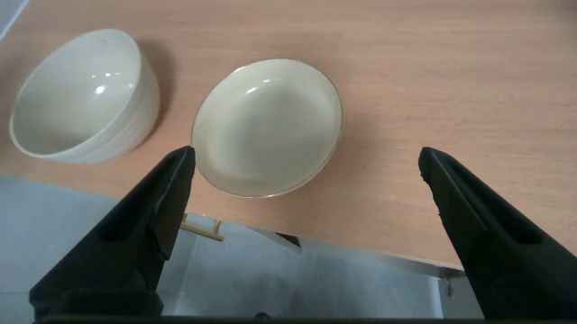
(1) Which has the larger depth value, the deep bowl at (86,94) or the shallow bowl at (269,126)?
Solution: deep bowl
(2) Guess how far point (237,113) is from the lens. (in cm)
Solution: 28.7
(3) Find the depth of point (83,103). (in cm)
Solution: 32.4
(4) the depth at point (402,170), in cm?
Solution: 23.0
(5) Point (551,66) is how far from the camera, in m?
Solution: 0.244
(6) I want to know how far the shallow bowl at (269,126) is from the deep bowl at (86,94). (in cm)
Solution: 21.5
